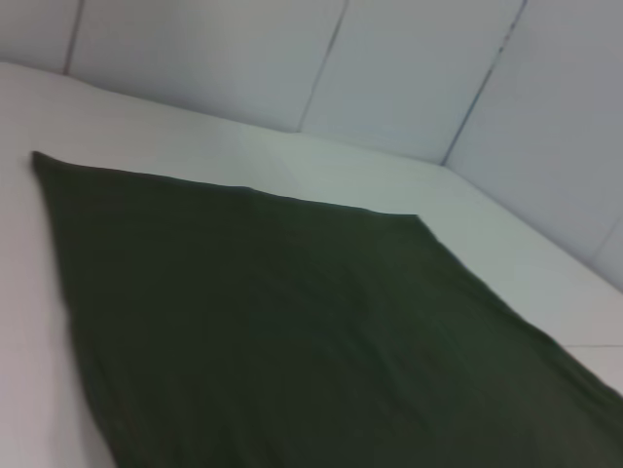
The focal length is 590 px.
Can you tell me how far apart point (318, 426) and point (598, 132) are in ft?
2.767

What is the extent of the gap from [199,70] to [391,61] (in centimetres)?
35.9

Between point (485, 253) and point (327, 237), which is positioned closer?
point (327, 237)

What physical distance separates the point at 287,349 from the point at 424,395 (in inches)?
4.65

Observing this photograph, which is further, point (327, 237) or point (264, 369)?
point (327, 237)

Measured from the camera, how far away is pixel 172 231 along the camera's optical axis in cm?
56.5

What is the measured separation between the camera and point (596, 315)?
2.662ft

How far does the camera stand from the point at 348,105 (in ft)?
3.543

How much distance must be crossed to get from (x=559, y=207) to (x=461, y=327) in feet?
1.812

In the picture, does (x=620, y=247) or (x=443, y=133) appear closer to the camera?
(x=620, y=247)

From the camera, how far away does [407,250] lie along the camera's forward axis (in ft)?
2.460

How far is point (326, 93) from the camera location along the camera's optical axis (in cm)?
104.6

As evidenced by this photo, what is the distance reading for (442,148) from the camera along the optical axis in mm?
1247

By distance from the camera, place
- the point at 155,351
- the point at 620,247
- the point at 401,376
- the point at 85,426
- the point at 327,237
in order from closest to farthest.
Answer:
the point at 85,426 → the point at 155,351 → the point at 401,376 → the point at 327,237 → the point at 620,247

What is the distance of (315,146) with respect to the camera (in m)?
1.016

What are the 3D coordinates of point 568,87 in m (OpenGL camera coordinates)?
(0.470, 0.269, -1.066)

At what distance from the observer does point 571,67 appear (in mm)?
1063

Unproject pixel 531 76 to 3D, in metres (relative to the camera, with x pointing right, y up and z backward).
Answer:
(0.426, 0.305, -1.129)

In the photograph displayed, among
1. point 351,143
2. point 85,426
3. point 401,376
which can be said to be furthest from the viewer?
point 351,143

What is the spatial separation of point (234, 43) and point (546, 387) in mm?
667

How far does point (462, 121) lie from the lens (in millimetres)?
1235

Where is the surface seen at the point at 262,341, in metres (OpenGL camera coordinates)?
(-0.033, -0.081, -0.462)

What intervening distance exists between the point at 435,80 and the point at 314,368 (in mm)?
832
